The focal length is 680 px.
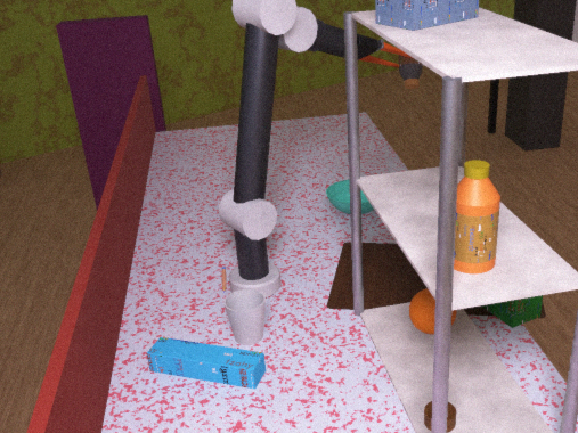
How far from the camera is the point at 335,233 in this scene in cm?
156.1

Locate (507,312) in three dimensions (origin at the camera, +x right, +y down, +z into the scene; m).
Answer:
(0.387, 0.171, 1.180)

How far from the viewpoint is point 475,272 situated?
32.95 inches

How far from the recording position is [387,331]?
119.5 centimetres

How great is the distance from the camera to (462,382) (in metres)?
1.056

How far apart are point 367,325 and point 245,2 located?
598 millimetres

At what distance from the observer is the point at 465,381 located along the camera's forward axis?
105.8 centimetres

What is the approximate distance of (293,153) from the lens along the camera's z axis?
2049 millimetres

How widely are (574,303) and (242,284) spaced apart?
162.0 centimetres

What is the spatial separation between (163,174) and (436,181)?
41.19 inches

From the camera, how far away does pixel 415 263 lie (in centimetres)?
87.1

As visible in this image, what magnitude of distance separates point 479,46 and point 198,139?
1.531m

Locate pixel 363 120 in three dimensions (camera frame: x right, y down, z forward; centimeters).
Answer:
(25.0, -32.5, 229.0)

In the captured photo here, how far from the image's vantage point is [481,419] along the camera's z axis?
3.210ft

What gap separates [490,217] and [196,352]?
55.6cm

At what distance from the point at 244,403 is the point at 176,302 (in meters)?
0.344

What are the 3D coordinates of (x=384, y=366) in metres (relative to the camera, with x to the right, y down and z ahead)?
(0.158, 0.248, 1.111)

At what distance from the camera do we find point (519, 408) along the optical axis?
99.3 cm
